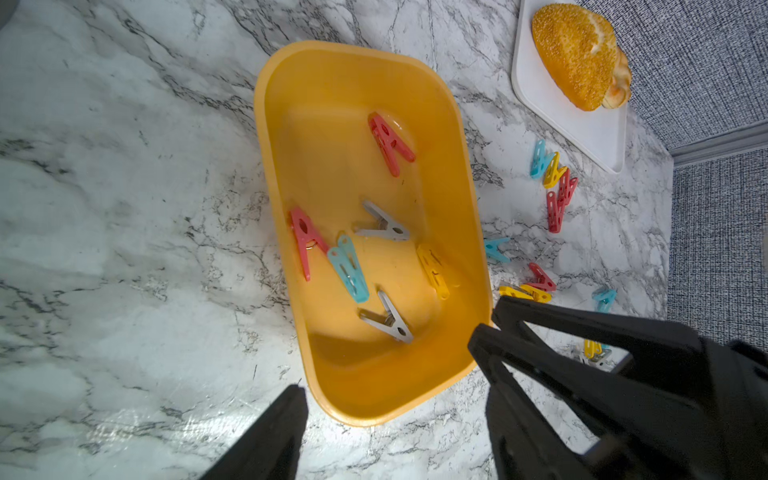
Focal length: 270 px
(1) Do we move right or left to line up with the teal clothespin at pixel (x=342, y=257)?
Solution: left
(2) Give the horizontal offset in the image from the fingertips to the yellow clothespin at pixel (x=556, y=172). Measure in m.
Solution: right: 0.235 m
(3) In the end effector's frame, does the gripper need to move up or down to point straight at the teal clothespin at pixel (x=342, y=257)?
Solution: down
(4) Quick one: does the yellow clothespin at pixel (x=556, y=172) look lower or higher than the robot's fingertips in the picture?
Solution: higher
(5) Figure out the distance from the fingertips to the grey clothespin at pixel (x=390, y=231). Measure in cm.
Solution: 16.8 cm
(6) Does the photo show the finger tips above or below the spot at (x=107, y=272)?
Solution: below
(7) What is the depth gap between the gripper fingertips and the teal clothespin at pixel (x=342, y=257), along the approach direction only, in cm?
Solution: 13.8 cm
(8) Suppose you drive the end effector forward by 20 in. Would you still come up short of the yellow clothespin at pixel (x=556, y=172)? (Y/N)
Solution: N
